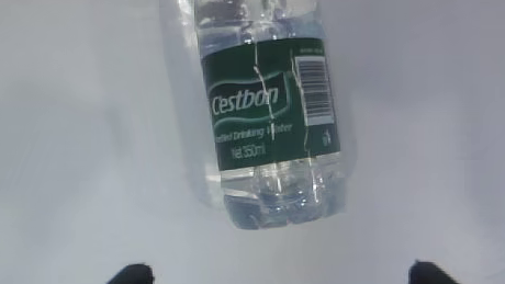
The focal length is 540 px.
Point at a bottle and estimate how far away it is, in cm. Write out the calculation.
Position in the image: (260, 34)
Endpoints: (205, 76), (325, 59)
Apparent size = √((325 - 205)² + (76 - 59)²) = 121 px
True size ≈ 5.6 cm
Distance = focal length · true size / apparent size = 540 · 5.6 / 121 = 25.0 cm
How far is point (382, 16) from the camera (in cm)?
29.5
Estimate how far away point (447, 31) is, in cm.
29.8
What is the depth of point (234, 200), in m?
0.248
